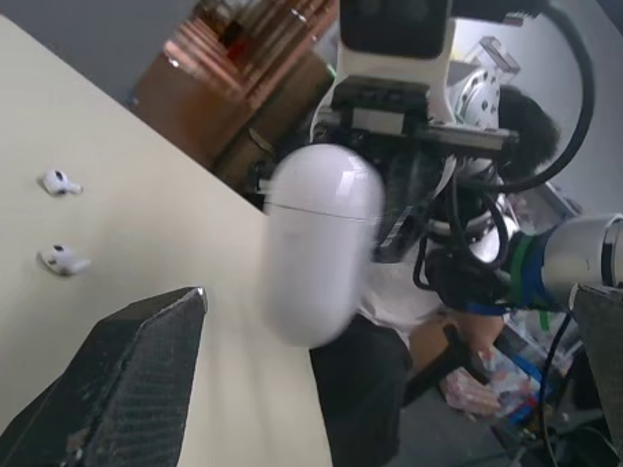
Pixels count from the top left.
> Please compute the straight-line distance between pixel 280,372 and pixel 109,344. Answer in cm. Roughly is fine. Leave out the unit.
34
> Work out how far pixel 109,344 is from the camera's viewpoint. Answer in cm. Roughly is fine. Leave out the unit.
7
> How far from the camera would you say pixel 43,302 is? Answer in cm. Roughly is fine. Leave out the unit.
28
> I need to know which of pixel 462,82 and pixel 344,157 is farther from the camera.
pixel 462,82
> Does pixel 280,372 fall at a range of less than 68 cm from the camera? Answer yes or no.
yes
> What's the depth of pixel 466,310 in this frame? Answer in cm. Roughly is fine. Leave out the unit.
38
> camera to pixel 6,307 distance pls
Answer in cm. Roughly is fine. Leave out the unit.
26
